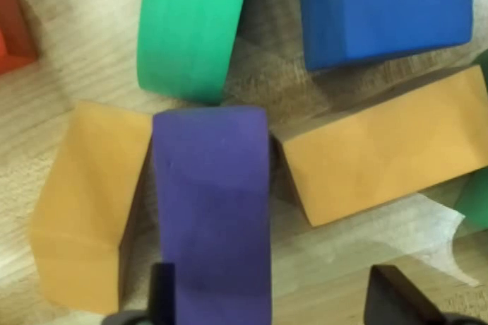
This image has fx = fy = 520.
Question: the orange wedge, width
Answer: about 39 mm

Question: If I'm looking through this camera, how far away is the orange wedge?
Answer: about 216 mm

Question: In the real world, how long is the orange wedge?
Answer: about 99 mm

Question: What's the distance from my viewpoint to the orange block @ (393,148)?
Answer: about 201 mm

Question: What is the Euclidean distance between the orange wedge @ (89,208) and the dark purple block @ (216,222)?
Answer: about 61 mm

